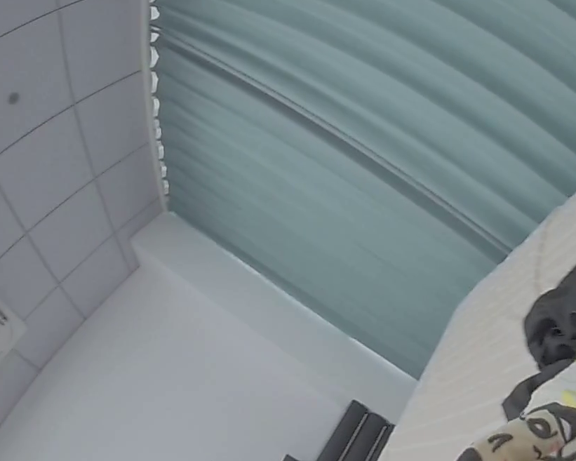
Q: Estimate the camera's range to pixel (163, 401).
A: 2872 mm
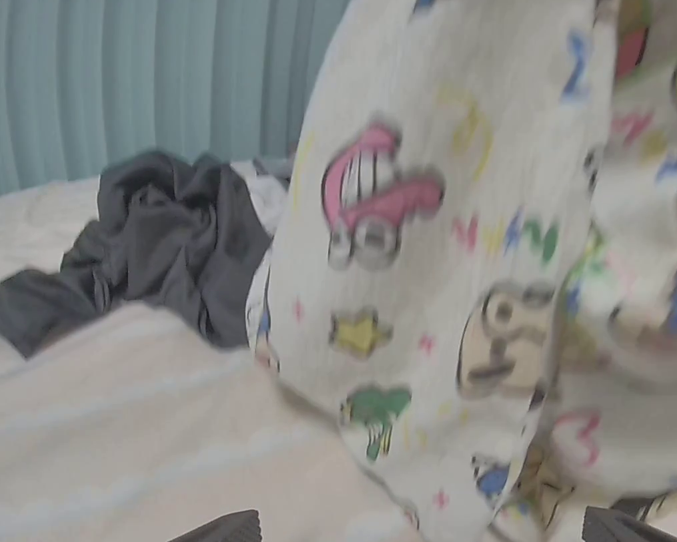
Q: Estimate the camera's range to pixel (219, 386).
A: 229 mm
